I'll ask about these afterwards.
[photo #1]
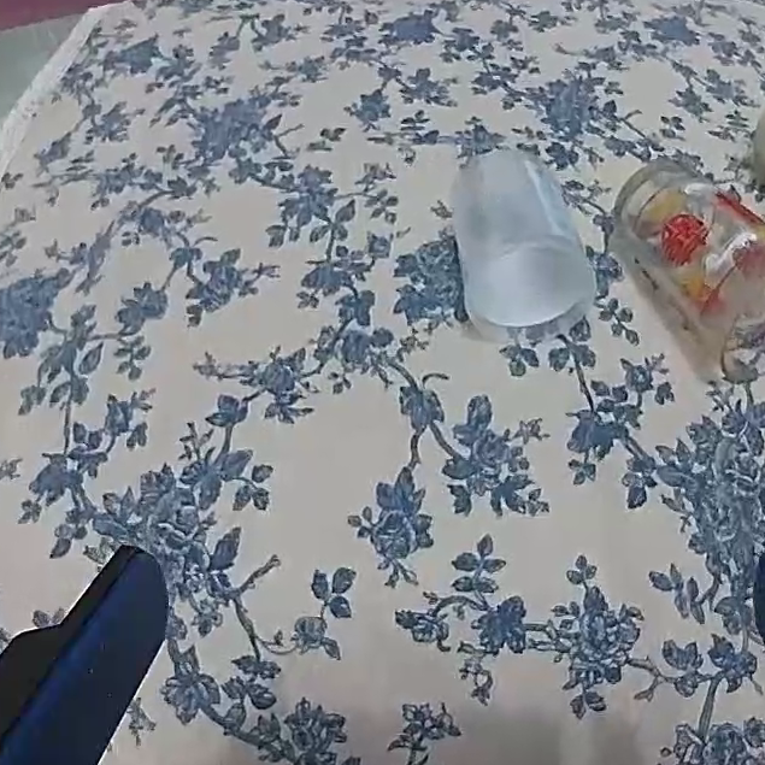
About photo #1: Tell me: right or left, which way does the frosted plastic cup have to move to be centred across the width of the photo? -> Left.
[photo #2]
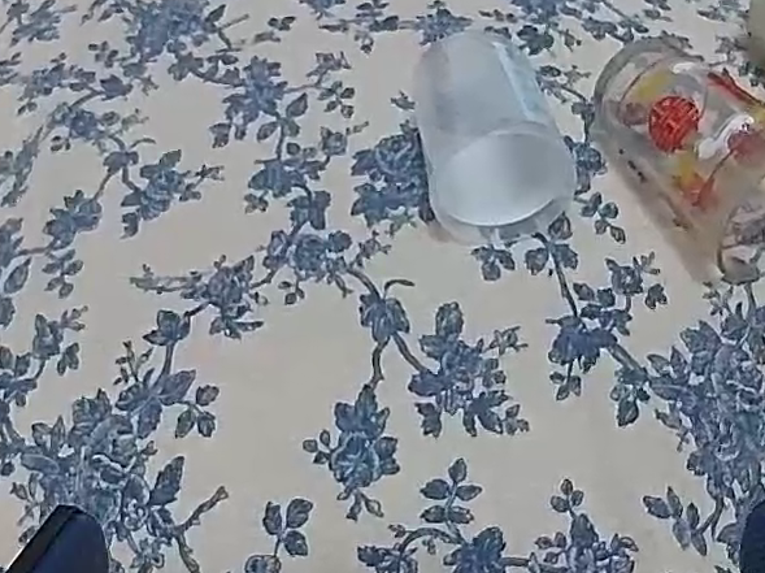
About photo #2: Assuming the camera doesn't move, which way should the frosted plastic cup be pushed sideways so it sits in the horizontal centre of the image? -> Left.
